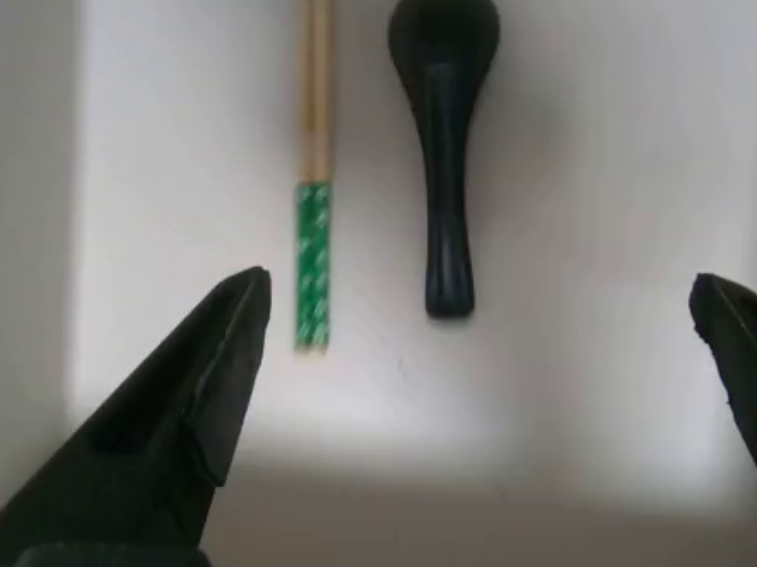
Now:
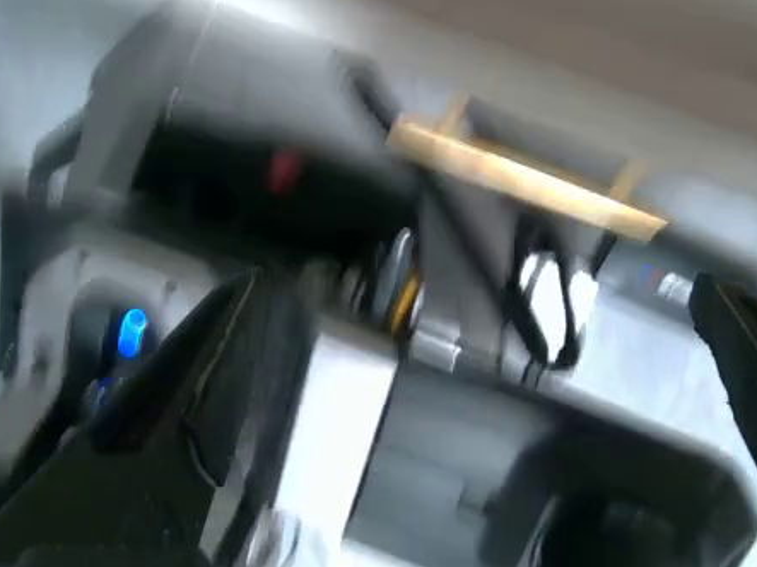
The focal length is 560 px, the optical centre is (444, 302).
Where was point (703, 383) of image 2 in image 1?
out of view
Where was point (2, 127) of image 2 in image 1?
out of view
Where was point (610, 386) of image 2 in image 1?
out of view
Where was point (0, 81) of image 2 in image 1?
out of view
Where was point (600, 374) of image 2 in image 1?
out of view
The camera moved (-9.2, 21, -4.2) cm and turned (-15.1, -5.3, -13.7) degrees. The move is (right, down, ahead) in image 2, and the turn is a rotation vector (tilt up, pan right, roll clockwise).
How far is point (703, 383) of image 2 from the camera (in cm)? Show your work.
Same point in image 1: out of view, so can't triangulate
Depth ~ 77.3 cm
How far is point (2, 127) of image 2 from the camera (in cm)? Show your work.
Same point in image 1: out of view, so can't triangulate
Depth ~ 86.0 cm
